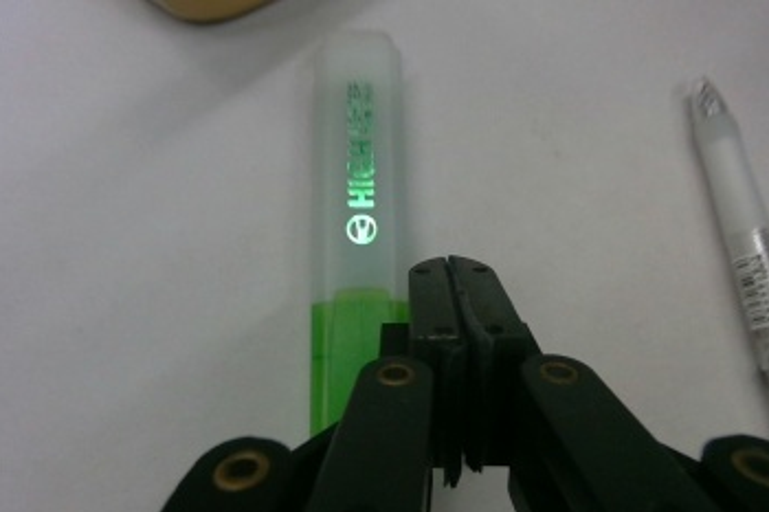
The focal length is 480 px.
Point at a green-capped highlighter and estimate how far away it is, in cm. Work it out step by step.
Pixel: (359, 78)
Edge pixels: (315, 231), (396, 231)
Size in pixels = 396 - 315 = 81 px
Physical size ≈ 2.2 cm
Depth = focal length * physical size / size in pixels = 480 * 2.2 / 81 = 13.0 cm
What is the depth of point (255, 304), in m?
0.124
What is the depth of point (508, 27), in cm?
16.2
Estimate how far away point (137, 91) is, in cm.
14.1
